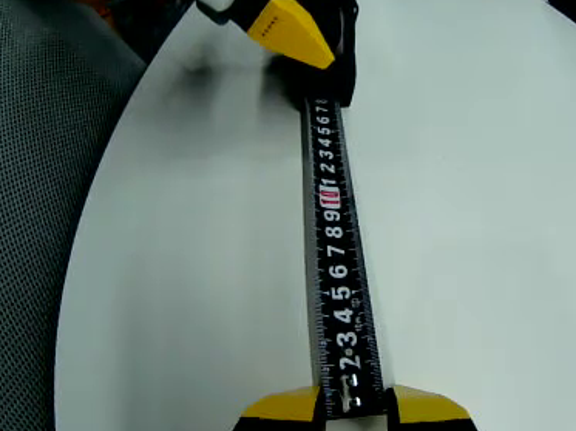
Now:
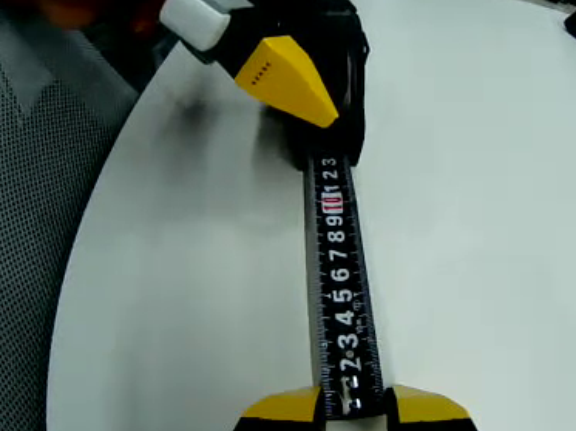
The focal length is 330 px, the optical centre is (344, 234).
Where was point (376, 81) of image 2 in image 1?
[367, 44]
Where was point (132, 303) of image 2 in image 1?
[146, 235]
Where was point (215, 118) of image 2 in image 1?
[219, 78]
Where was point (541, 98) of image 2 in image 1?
[521, 59]
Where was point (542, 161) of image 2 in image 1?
[522, 109]
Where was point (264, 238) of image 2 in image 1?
[270, 170]
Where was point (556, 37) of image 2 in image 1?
[540, 10]
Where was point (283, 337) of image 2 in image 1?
[288, 250]
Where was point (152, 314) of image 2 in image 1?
[165, 242]
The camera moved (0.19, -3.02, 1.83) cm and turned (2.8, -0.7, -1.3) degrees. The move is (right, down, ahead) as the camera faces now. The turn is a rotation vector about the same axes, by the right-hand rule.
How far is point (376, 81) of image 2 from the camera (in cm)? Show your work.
Match in image 1: (367, 44)
Lens distortion: too large to triangulate
Depth ≈ 23.9 cm
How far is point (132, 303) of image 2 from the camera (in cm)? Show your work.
Match in image 1: (146, 235)
Lens distortion: too large to triangulate
Depth ≈ 14.4 cm
